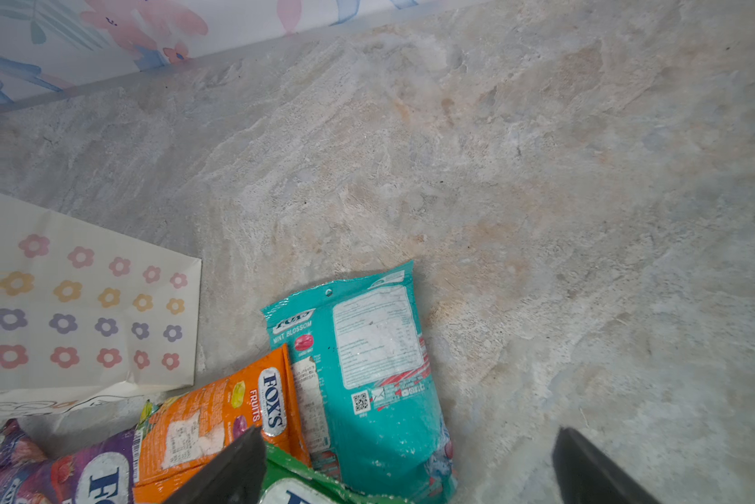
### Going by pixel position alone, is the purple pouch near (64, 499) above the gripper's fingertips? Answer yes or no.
No.

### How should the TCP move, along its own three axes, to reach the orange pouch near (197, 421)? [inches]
It's 6.3 in to the left, 4.0 in down and 3.5 in forward in the gripper's frame.

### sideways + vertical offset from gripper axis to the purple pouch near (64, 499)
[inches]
The sideways and vertical offset from the gripper's axis to the purple pouch near (64, 499) is 10.9 in to the left and 6.6 in down.

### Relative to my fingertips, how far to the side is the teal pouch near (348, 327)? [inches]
From here, 2.0 in to the left.

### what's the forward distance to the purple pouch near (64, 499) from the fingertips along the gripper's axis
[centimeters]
About 7.4 cm, forward only.

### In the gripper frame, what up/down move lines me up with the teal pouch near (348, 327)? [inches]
The up/down offset of the teal pouch near (348, 327) from the tool axis, in the gripper's own frame, is 1.9 in down.

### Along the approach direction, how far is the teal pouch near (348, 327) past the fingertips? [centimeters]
The teal pouch near (348, 327) is 12.2 cm ahead.

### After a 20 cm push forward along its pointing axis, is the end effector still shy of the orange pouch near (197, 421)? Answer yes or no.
no

